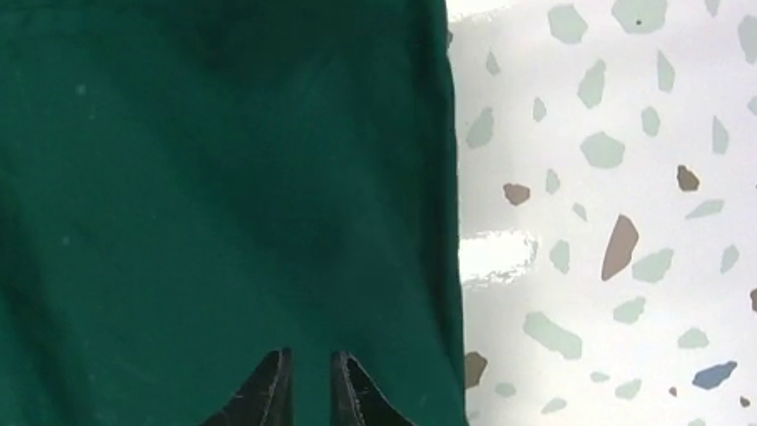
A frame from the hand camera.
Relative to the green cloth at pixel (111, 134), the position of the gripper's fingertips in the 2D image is lower.
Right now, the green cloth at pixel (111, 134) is 0.142m from the gripper tips.
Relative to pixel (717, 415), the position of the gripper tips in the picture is higher.
